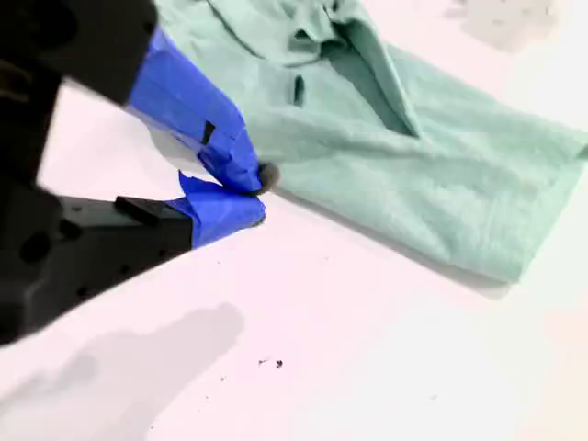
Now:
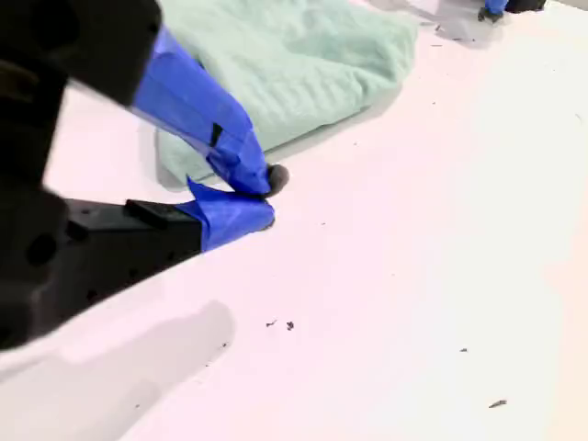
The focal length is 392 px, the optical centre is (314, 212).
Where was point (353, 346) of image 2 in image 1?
[351, 386]
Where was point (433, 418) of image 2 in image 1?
out of view
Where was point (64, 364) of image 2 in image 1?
[109, 380]
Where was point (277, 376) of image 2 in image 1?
[277, 409]
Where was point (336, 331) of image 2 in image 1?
[338, 368]
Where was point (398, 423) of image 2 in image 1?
out of view
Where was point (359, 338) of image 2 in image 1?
[359, 378]
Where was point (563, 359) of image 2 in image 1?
[574, 418]
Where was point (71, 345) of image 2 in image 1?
[115, 364]
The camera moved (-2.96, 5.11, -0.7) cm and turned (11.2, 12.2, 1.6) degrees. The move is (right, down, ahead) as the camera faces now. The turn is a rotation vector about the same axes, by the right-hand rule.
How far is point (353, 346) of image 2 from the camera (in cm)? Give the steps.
Match in image 1: (351, 386)
Lens distortion: too large to triangulate
Estimated depth ≈ 14.9 cm
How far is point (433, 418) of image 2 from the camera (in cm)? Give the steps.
Match in image 1: out of view, so can't triangulate
Estimated depth ≈ 13.6 cm
